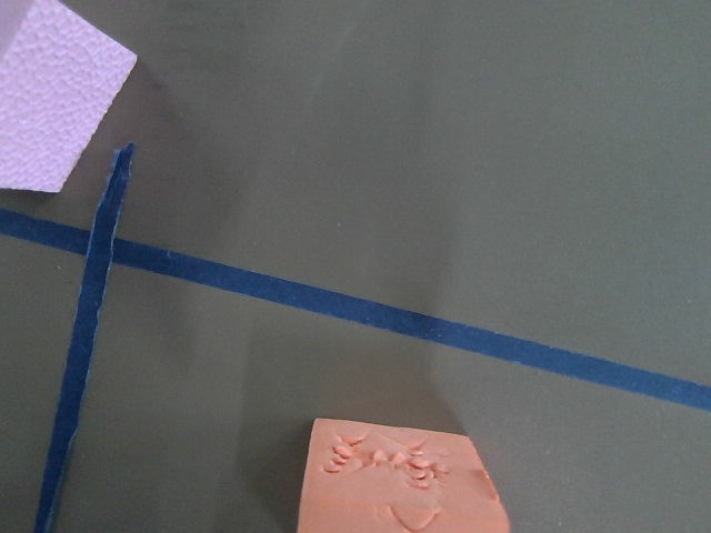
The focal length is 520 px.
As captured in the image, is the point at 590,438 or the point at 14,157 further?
the point at 590,438

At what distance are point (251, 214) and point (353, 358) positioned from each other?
6.8 cm

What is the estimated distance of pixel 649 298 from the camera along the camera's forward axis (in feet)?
0.659

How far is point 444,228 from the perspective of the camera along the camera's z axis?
0.651 feet

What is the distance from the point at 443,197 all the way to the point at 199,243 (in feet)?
0.313

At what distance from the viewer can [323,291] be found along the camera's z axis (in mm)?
201

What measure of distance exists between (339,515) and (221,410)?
0.255 feet

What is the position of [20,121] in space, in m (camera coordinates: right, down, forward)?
(-0.098, -0.043, 0.150)

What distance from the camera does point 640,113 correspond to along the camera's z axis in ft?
0.637

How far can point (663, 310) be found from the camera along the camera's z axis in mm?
201

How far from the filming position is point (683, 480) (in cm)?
20.8

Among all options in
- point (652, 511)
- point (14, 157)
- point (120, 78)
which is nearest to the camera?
point (14, 157)

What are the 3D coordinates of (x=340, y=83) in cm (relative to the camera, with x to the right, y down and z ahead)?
(-0.6, -6.9, 19.3)

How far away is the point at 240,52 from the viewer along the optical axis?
191 mm

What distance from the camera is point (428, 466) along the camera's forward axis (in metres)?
0.175

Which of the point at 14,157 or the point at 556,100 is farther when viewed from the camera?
the point at 556,100

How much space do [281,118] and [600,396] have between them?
165mm

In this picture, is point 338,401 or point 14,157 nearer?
point 14,157

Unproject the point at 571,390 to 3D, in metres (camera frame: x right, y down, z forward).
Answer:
(0.085, 0.048, 0.204)

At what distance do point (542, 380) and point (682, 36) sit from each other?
140 millimetres

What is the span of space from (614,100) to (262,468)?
19.7cm

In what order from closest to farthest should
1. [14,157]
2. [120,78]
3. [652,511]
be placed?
[14,157] < [120,78] < [652,511]

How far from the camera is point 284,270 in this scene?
20.0cm
